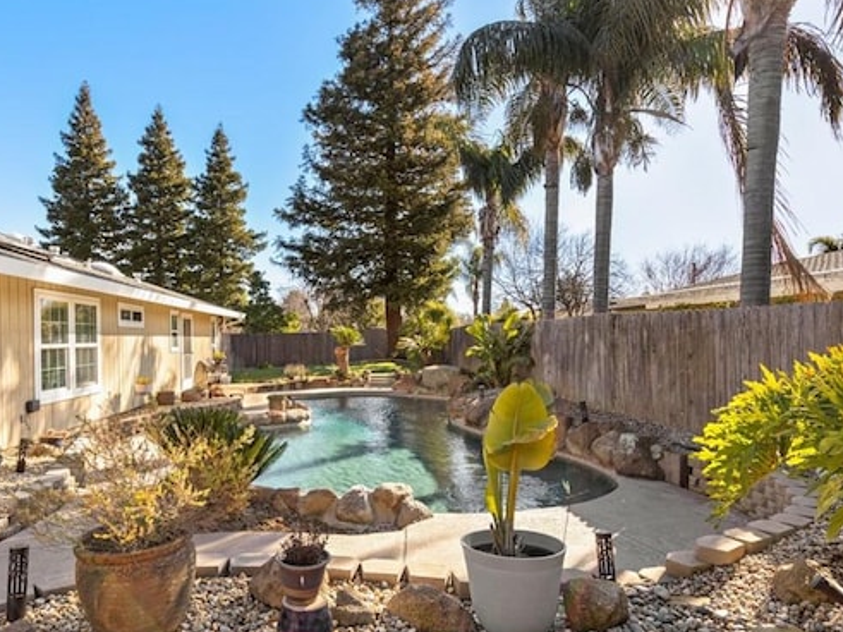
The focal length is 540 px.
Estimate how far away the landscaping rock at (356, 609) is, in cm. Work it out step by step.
Edges: (331, 610), (375, 611)
Real size ≈ 23.8 cm
Size in pixels = √((375 − 331)² + (611 − 610)²) = 44 px
Distance from the camera = focal length × real size / size in pixels = 540 × 23.8 / 44 = 292.1 cm
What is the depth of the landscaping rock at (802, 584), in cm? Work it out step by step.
Edges: (772, 593), (826, 593)
Real size ≈ 29.6 cm
Size in pixels = 826 − 772 = 54 px
Distance from the camera = focal length × real size / size in pixels = 540 × 29.6 / 54 = 296.0 cm
